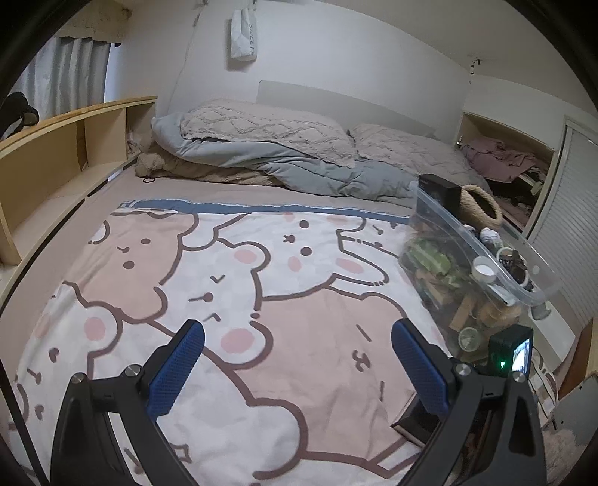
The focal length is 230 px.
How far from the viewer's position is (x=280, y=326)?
336mm

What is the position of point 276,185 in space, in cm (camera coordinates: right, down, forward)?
(-7.3, -25.8, 80.7)

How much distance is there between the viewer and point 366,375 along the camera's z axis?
282 millimetres

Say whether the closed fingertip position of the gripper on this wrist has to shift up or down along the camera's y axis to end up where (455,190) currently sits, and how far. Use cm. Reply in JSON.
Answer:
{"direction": "up", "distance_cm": 15.7}

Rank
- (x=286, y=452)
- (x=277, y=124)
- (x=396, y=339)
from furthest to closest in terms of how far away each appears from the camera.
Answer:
(x=277, y=124) → (x=286, y=452) → (x=396, y=339)

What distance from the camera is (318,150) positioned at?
2.590 feet

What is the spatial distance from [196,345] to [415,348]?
10.2 centimetres

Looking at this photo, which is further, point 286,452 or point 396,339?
point 286,452

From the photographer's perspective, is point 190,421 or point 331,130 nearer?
point 190,421

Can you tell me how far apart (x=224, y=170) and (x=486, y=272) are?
811 mm

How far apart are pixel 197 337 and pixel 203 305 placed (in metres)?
0.265

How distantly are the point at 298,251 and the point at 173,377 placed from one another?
42.5cm

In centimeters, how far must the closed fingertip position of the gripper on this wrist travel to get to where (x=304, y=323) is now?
22.7

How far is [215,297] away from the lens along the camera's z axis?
36.5 cm

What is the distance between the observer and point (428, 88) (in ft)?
3.276

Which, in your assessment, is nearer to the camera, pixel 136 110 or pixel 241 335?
pixel 241 335

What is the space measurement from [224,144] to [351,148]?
49.3 cm

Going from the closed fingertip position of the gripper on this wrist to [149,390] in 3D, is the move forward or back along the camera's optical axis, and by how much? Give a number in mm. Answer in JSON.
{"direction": "back", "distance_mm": 73}

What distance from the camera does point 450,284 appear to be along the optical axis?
1.181 feet

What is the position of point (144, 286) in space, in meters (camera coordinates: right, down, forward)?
(-0.267, 0.053, 0.338)

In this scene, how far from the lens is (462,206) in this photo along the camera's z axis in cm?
39.7

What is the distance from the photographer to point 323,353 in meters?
0.307

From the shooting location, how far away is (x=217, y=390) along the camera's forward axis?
0.236 metres

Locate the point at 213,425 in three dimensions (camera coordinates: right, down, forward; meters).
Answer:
(-0.094, 0.192, 0.196)

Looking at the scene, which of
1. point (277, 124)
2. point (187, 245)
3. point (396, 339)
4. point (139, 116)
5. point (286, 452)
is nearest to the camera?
point (396, 339)

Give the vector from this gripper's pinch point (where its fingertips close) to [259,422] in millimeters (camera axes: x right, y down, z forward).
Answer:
(-42, 157, 81)

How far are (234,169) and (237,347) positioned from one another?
25.75 inches
